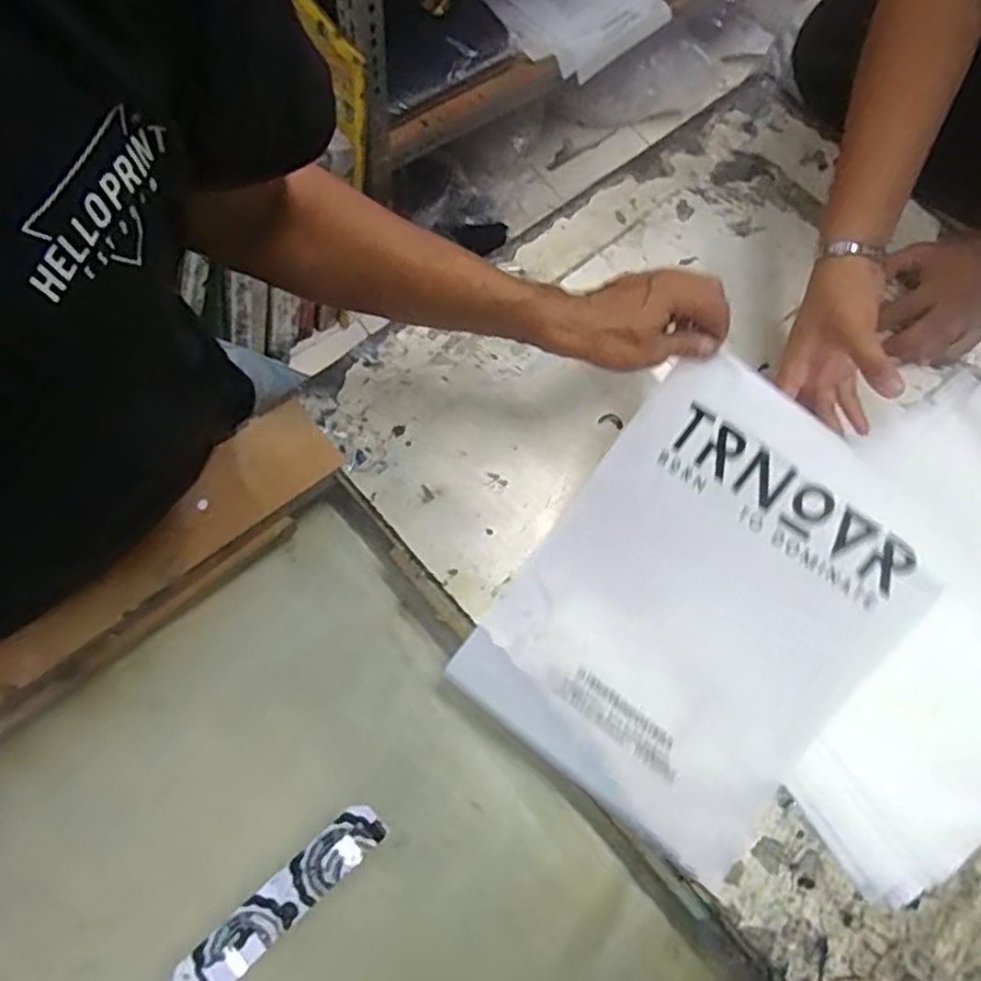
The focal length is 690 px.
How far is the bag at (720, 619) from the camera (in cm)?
52.2
